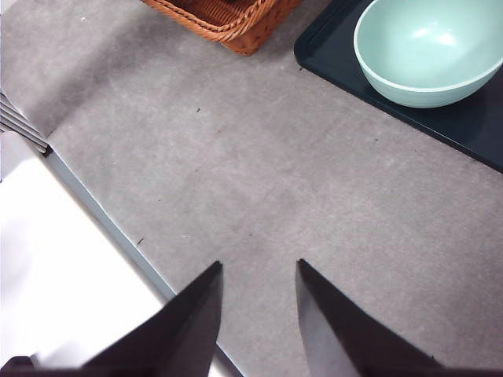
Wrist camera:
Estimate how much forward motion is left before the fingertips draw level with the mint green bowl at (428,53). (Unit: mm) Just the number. 257
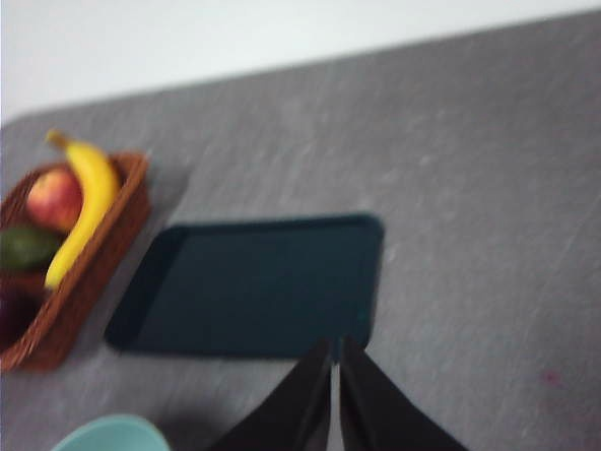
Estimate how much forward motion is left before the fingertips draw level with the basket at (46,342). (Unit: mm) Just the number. 257
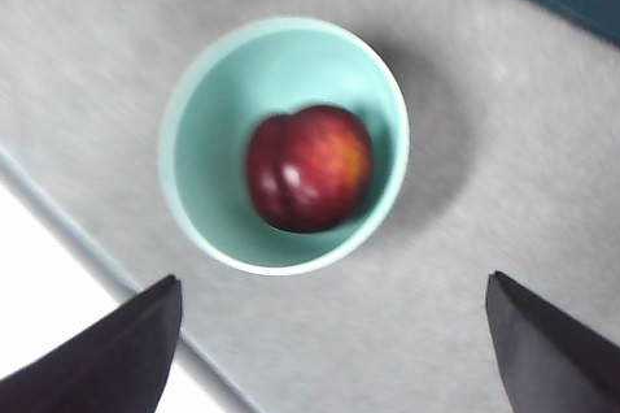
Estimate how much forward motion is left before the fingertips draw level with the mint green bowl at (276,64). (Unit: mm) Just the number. 207
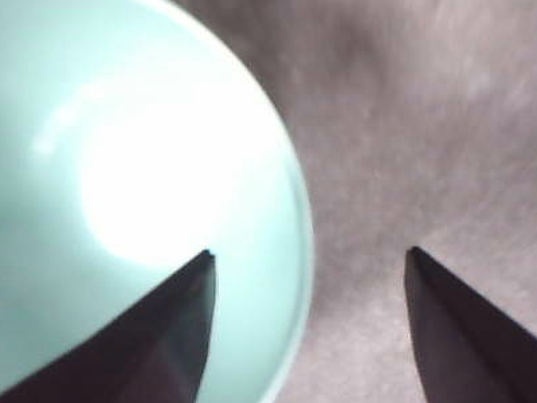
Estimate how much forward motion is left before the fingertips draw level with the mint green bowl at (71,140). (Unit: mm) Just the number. 64
